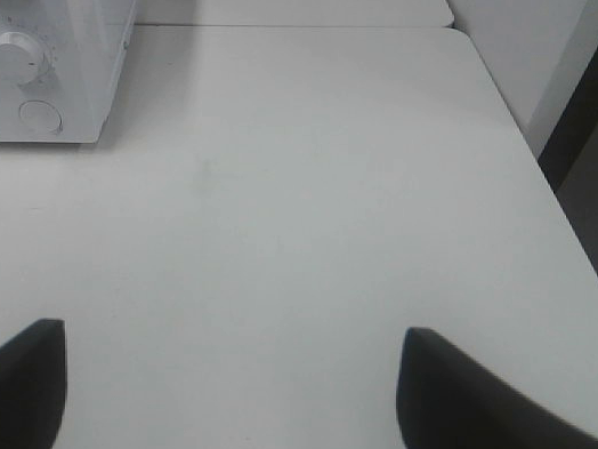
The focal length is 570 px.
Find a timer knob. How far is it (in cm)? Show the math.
Location: (18, 57)
Opposite edges: (1, 75), (35, 40)
Span in the image = √((35 − 1)² + (75 − 40)²) = 49 px
True span ≈ 3.9 cm
Distance = focal length × true span / span in the image = 570 × 3.9 / 49 = 45.4 cm
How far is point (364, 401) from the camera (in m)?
0.366
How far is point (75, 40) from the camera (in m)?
0.451
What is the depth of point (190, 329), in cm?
40.4
